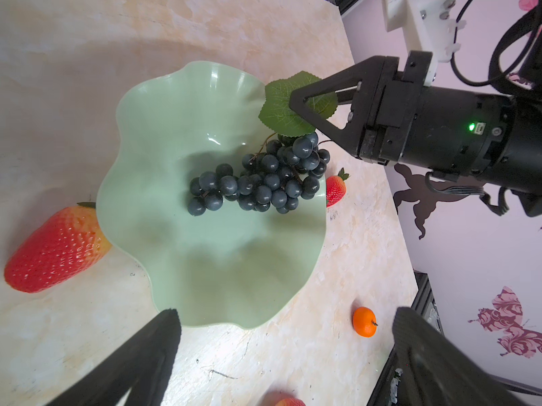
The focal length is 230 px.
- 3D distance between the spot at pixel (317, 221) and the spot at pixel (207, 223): 0.13 metres
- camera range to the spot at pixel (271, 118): 0.21 metres
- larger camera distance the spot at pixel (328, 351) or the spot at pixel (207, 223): the spot at pixel (328, 351)
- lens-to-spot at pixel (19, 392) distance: 0.16 metres
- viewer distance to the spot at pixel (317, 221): 0.28 metres
